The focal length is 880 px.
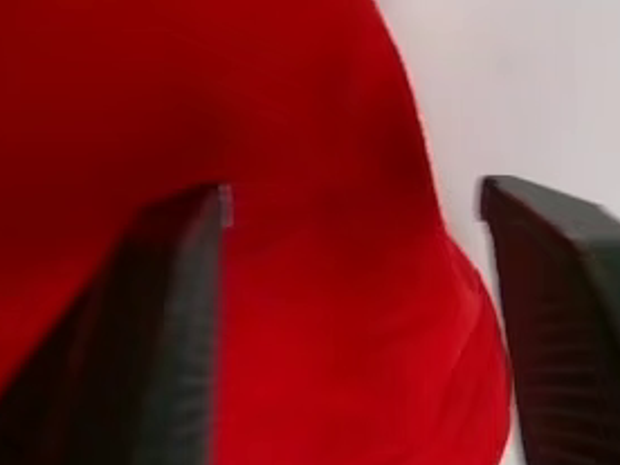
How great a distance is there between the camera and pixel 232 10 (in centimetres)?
9.1

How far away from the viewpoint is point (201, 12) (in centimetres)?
8.9

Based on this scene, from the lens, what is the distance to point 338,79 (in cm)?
9.9

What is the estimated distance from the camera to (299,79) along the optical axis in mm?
97

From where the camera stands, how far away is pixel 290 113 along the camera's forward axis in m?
0.097

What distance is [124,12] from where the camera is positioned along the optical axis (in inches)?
3.43

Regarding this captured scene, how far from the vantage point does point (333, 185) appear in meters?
0.104

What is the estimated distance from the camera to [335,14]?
0.097 meters

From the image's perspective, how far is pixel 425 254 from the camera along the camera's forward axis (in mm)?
112
